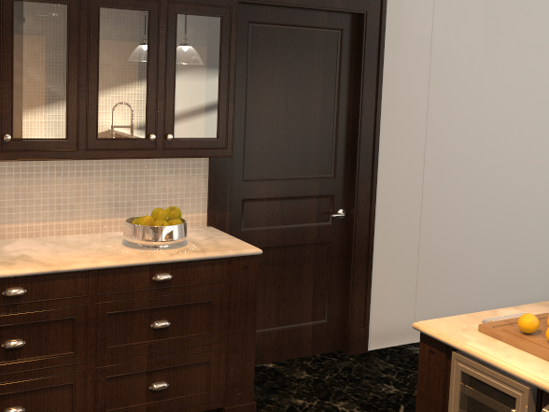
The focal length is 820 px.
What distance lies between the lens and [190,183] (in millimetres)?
4659

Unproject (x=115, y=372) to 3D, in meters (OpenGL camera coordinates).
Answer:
(-0.74, -0.77, -3.99)

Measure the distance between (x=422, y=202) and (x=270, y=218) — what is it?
3.61 feet

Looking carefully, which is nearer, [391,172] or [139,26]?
[139,26]

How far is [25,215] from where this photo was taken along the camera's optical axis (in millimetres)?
4272

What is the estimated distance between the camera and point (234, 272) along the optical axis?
4190 millimetres

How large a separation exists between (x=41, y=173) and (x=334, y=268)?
1.96m

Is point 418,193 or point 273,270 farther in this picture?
point 418,193

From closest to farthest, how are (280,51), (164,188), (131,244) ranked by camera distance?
(131,244) < (164,188) < (280,51)

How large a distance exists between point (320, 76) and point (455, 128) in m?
1.08

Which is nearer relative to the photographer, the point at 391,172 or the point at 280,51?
the point at 280,51

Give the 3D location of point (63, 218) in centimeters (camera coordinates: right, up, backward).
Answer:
(-108, -6, -436)

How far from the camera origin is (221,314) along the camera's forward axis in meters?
4.21

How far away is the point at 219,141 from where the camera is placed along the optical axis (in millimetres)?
4372

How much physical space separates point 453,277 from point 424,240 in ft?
1.31

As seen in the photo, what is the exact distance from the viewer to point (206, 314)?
418cm

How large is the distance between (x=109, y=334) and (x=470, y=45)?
3063 millimetres

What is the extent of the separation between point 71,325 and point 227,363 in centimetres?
83

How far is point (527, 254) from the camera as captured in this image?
602 cm

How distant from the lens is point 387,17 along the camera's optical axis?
5.10m

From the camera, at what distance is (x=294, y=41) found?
492cm

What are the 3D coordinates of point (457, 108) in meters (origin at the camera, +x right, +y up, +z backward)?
(1.24, 0.66, -5.49)

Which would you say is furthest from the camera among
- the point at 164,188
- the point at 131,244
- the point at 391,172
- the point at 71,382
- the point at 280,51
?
the point at 391,172
